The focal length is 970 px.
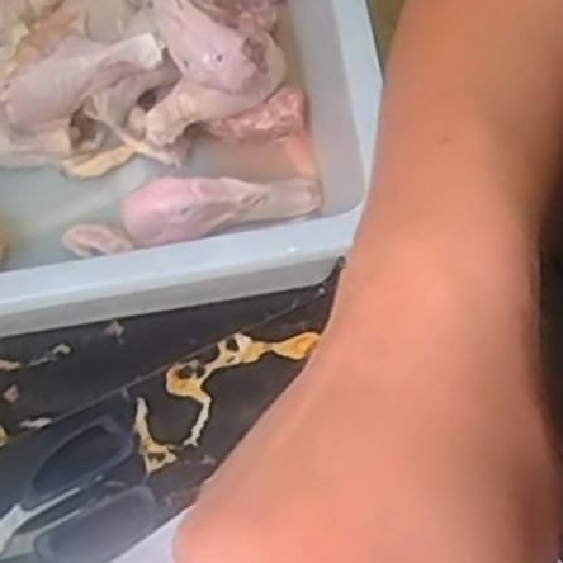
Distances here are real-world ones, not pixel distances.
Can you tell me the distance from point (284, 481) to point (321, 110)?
0.537 meters

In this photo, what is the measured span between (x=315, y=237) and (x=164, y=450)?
19.3cm

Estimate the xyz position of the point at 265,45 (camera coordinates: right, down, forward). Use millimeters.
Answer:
(-12, -170, 679)

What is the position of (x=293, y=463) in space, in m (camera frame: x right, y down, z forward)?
(0.003, 0.038, 0.216)

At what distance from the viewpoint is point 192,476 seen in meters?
0.634

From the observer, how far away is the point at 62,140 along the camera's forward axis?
27.76 inches

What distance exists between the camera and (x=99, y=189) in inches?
28.03

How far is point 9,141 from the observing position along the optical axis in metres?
0.699

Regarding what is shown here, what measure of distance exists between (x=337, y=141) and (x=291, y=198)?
0.209ft

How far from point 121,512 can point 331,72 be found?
34.7 centimetres

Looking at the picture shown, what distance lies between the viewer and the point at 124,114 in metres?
0.692

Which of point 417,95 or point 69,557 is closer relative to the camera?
point 417,95

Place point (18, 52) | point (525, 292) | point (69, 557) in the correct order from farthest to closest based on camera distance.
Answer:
1. point (18, 52)
2. point (69, 557)
3. point (525, 292)

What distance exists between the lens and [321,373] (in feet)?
0.769

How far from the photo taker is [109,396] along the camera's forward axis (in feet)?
2.186

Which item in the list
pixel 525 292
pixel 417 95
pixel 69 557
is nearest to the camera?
pixel 525 292

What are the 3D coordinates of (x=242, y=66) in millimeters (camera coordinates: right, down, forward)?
(-27, -147, 649)

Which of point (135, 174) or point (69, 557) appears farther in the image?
point (135, 174)

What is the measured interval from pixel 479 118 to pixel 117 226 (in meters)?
0.466

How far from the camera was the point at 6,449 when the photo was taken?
2.163 feet

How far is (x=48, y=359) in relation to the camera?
682 mm

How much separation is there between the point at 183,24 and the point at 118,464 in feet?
0.965
